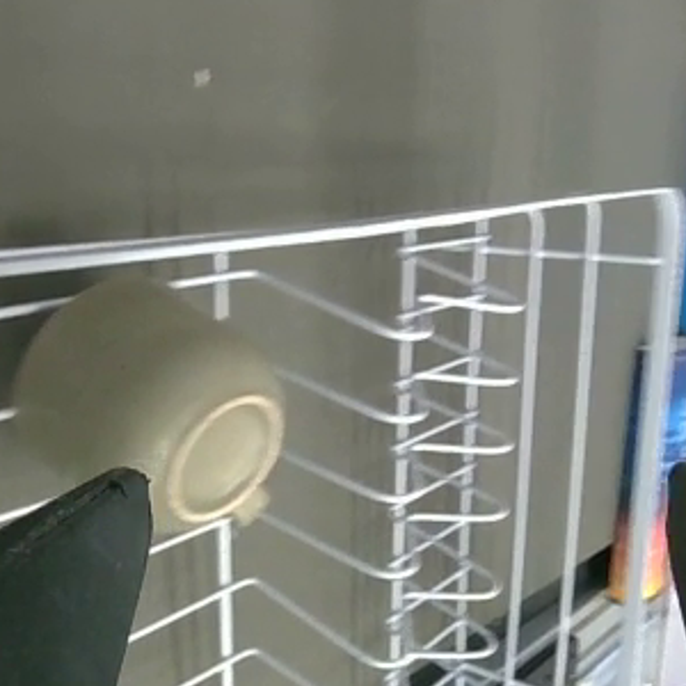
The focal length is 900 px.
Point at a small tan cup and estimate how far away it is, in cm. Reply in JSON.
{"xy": [124, 405], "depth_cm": 22.8}
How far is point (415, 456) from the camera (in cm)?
46.2
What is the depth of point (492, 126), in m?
0.471
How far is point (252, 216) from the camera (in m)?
0.344
